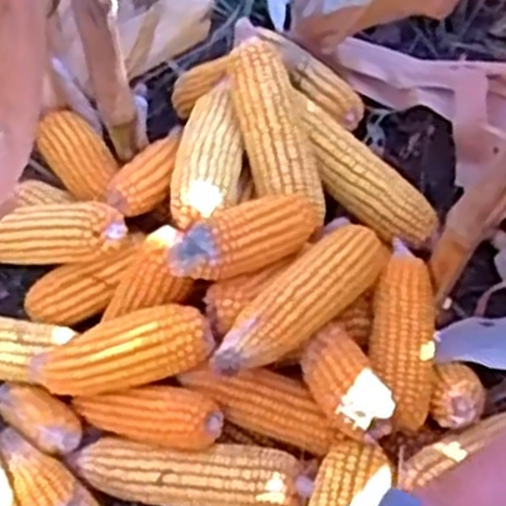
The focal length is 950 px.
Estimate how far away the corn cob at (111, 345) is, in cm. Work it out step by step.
Opposite edges: (36, 380), (209, 328)
Physical size ≈ 13.6 cm
Size in the image = √((209 - 36)² + (380 - 328)²) = 181 px
Distance from the camera = focal length · physical size / size in the image = 950 · 13.6 / 181 = 71.4 cm
